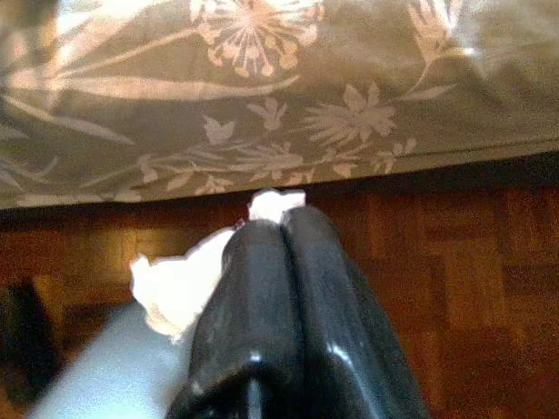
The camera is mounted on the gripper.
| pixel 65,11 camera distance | 23.4 cm. |
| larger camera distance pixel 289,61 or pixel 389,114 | Pixel 389,114. |
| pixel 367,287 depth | 6.9 cm. |
